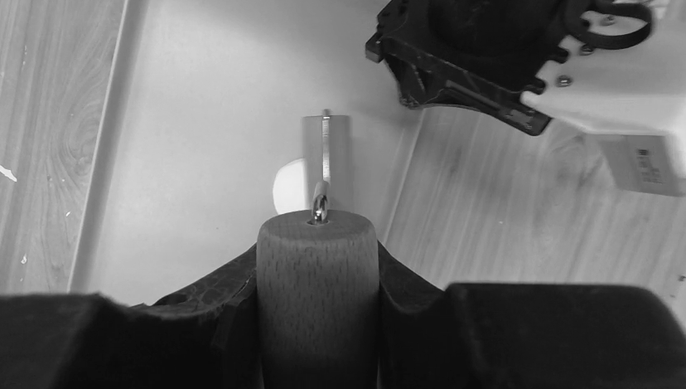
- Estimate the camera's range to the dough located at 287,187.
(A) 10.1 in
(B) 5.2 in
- A
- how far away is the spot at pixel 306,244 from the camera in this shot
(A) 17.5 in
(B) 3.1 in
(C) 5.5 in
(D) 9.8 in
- B
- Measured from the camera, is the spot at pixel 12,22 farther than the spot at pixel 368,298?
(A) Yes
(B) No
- A
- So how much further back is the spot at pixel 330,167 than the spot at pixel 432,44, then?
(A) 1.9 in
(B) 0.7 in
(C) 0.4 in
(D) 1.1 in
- A
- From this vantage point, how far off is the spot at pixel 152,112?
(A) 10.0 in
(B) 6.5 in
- A
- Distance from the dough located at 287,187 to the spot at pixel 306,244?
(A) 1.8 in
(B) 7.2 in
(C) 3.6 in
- B
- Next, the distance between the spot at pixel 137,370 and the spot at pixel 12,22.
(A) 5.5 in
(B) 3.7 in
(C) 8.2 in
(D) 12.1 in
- D
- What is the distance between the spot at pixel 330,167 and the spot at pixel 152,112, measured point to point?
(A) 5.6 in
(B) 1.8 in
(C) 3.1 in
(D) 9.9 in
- A
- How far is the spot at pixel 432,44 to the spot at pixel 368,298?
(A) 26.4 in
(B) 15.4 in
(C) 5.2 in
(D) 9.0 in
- C
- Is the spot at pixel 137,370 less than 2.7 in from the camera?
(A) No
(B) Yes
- B
